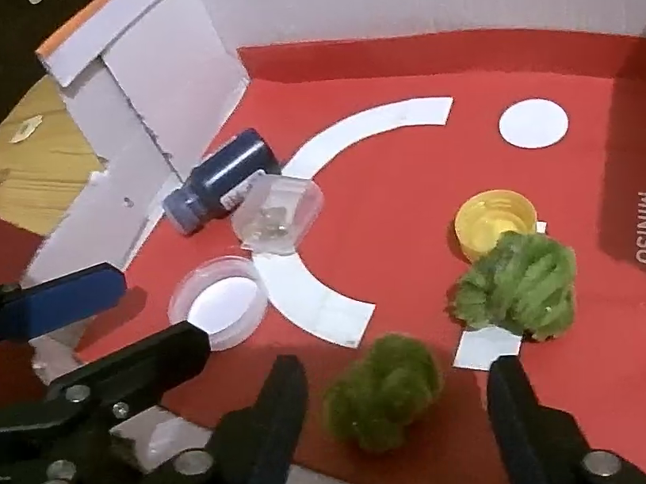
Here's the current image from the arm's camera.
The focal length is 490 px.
- If this photo were printed mirror-reversed across a two-page spread, which page would the dark blue bottle near (223, 183) be on, left or right?
A. left
B. right
- B. right
- To pass between the dark blue bottle near (223, 183) and the green fuzzy ball without going around either, which side of the dark blue bottle near (223, 183) should the fingers skim past, left or right?
A. left
B. right
- B. right
- To stretch a string straight from the camera to one object, which needs the longer string, the dark blue bottle near (223, 183) or the green fuzzy ball?
A. the dark blue bottle
B. the green fuzzy ball
- A. the dark blue bottle
